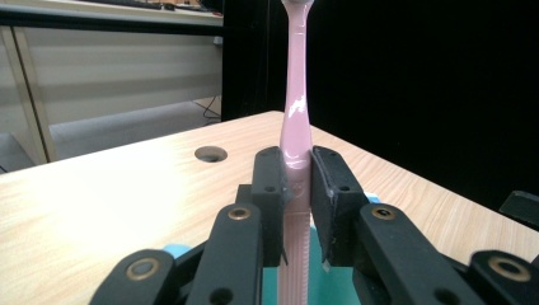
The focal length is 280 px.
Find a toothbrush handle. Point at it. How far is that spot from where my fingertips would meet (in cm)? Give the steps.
Where the fingertips would meet: pixel (293, 171), depth ≈ 11.4 cm
Toothbrush handle: pixel (295, 165), depth ≈ 10.0 cm
Ahead = object depth − fingertip depth = 10.0 − 11.4 = -1.4 cm
Right of the fingertips ≈ 0.0 cm
Down from the fingertips ≈ -0.3 cm
Distance = √(ahead² + right² + down²) = √((-1.4)² + 0.0² + (-0.3)²) = 1.4 cm
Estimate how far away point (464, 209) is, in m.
0.398
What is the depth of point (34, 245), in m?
0.238
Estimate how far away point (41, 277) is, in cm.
21.6
